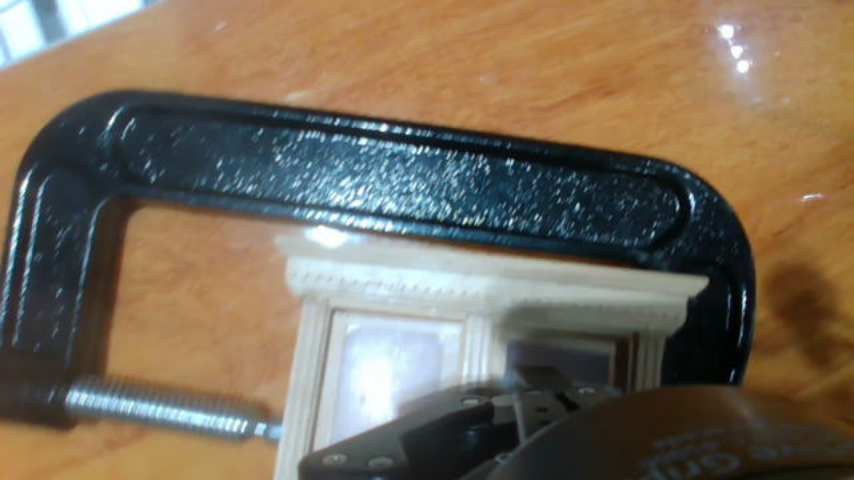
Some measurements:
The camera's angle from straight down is 3°.
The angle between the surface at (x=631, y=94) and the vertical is 90°.
